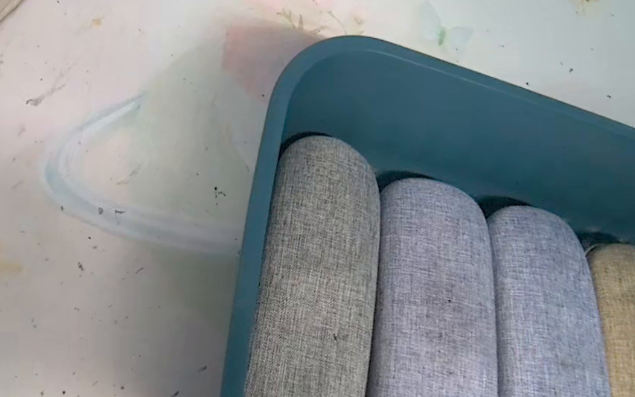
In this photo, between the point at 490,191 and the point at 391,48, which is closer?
the point at 391,48

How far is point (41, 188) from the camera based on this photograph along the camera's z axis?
232 millimetres

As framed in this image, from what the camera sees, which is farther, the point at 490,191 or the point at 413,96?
the point at 490,191

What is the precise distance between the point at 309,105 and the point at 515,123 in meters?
0.104

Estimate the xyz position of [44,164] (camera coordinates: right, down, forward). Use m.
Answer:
(-0.137, -0.016, 0.237)

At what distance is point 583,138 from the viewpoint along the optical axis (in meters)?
0.281

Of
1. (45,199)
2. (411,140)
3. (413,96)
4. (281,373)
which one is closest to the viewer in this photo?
(281,373)

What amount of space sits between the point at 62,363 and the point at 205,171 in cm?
11.7

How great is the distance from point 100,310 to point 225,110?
0.416 ft

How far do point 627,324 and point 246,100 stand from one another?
0.230m

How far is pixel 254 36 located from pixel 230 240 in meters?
0.127

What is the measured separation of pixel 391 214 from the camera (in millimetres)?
268

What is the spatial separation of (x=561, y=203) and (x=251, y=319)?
0.722ft

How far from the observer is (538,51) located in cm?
41.0

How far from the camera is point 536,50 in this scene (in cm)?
41.0

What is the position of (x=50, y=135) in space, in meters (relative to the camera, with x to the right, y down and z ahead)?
(-0.137, -0.029, 0.244)

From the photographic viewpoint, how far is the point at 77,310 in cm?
21.5

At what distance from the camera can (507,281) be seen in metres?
0.261

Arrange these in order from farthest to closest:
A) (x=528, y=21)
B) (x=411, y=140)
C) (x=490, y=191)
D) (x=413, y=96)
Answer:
(x=528, y=21) > (x=490, y=191) > (x=411, y=140) > (x=413, y=96)

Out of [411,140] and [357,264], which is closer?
[357,264]

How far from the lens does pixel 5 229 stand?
0.218 metres

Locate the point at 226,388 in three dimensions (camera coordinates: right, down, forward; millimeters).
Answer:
(-31, 60, 158)

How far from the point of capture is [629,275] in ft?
0.956
